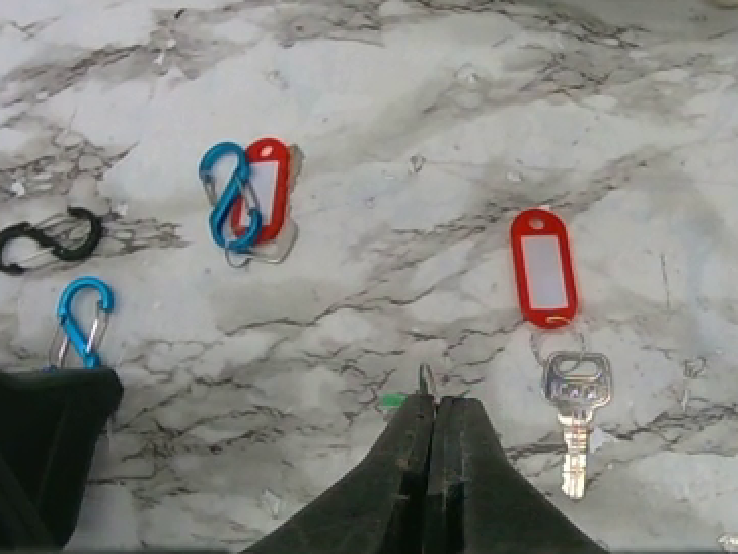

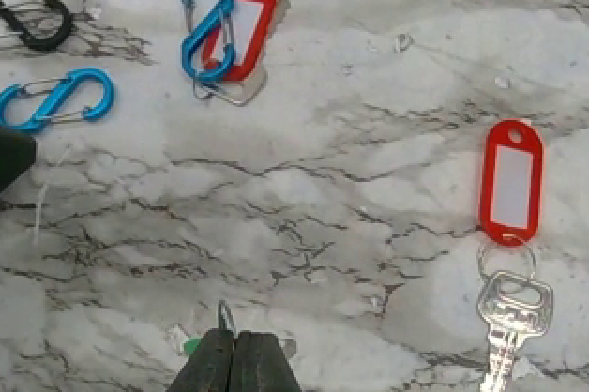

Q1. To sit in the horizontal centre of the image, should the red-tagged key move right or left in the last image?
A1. Left

